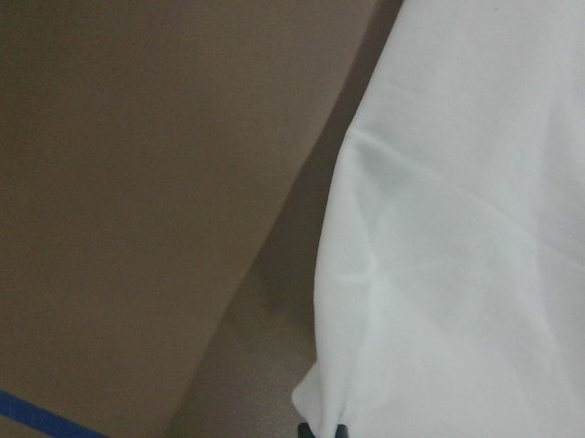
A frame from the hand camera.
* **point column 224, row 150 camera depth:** 0.194 m
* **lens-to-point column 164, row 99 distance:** 0.188 m
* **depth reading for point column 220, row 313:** 0.202 m
